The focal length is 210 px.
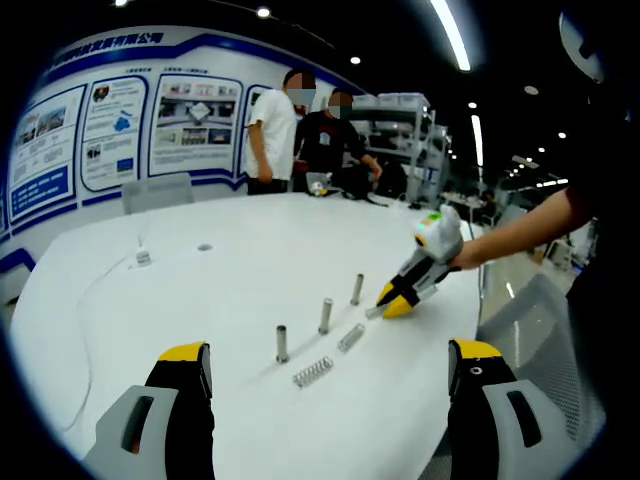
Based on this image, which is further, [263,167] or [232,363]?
[263,167]

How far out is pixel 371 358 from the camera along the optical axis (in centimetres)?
25.3

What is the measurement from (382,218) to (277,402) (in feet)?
3.089

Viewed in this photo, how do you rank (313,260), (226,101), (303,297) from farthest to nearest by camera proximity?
1. (226,101)
2. (313,260)
3. (303,297)

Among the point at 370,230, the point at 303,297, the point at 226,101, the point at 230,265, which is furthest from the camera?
the point at 226,101

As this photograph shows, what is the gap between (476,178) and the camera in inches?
139.75

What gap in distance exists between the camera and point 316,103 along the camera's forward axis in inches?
97.61

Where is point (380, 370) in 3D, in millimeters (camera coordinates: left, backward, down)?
(-71, -235, 163)

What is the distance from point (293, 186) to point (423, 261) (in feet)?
4.572

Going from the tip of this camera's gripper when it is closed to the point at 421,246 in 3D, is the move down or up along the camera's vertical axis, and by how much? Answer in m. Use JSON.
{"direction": "up", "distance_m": 0.057}

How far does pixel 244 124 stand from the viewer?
1.927m

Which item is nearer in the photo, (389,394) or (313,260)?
(389,394)

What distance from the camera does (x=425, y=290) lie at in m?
0.301

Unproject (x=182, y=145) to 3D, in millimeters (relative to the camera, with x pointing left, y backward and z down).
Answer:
(1380, -1528, -961)

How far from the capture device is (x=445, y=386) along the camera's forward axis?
201mm

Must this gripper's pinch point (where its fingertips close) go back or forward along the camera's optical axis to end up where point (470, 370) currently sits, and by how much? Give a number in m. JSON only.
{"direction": "back", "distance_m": 0.052}

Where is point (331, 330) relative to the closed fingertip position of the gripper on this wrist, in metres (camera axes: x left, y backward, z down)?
(-0.005, -0.183, 0.069)

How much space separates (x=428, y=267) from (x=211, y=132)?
2243 millimetres

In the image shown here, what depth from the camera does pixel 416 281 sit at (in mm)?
349

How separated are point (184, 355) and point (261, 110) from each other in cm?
140.2

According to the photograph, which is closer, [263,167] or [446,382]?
[446,382]

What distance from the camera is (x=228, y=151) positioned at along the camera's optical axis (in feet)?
6.345

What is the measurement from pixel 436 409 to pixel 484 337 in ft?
0.607

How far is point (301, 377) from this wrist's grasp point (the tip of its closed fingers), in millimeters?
138

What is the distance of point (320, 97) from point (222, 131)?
152.0 centimetres

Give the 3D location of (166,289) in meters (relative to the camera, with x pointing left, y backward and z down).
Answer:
(0.297, -0.307, 0.082)

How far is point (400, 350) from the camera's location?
268 millimetres
